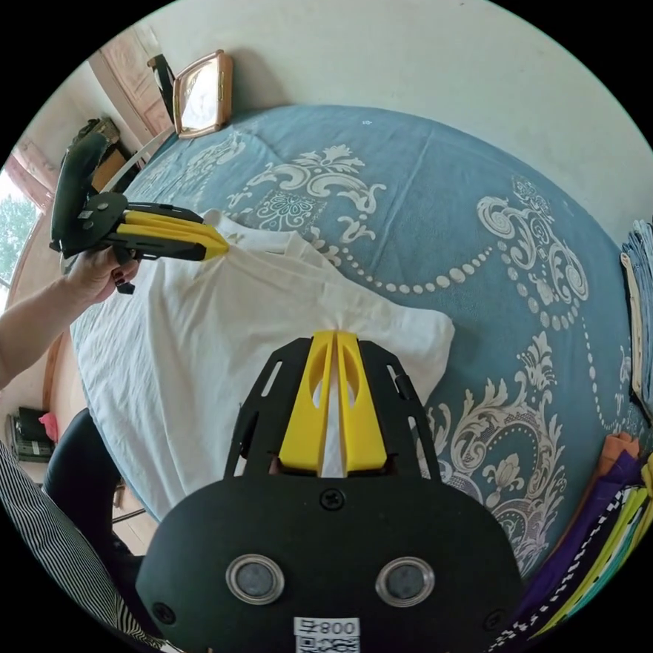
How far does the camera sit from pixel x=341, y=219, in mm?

295 mm or so.

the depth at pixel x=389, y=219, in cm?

28.1 cm.

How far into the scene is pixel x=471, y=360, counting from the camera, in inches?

About 7.8 in from the camera.

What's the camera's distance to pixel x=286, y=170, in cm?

I'd estimate 36.0 cm.

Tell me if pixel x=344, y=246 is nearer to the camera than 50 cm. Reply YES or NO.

YES

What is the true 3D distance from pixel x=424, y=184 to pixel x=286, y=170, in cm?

Looks like 27.4 cm.

